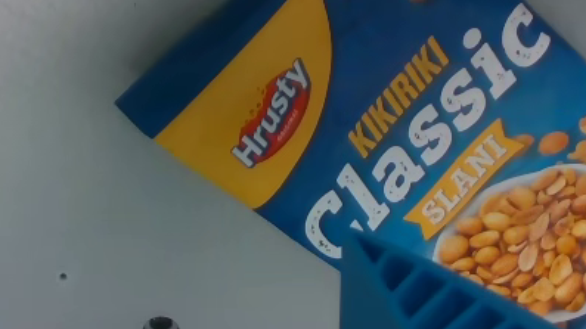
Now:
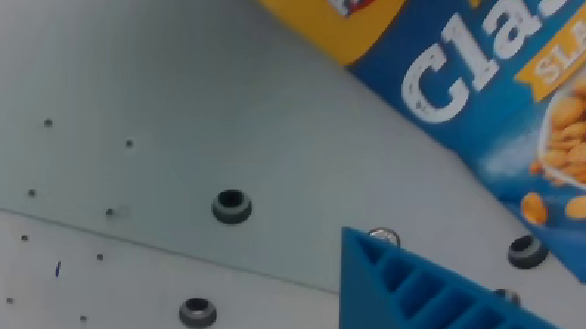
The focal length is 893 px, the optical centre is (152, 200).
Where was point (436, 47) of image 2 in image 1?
[332, 193]
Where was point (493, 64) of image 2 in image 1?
[384, 207]
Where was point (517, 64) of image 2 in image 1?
[405, 206]
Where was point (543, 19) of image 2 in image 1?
[426, 168]
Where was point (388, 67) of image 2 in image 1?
[292, 210]
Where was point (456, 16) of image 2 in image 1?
[348, 166]
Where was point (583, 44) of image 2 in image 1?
[463, 190]
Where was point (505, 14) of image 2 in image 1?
[391, 163]
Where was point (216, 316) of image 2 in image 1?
out of view
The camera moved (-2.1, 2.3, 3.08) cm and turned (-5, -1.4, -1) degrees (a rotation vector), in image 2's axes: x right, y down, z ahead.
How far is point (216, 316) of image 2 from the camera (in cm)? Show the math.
Same point in image 1: out of view, so can't triangulate
Depth by eye ≈ 42.9 cm
